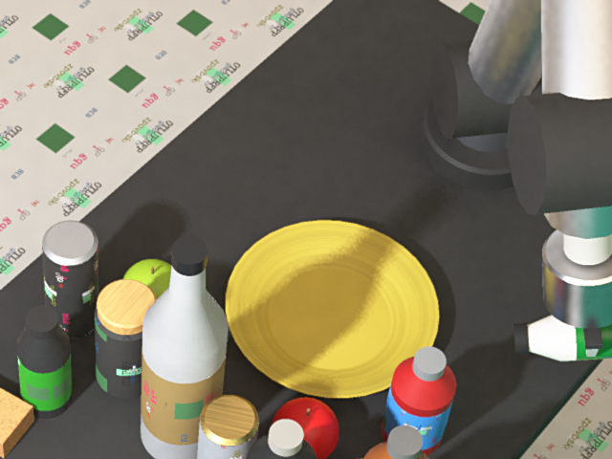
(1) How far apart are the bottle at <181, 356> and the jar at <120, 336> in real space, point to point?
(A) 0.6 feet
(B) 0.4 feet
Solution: B
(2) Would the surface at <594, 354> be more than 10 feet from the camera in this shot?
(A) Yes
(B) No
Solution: B
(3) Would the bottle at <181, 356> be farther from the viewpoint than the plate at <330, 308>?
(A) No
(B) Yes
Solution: A
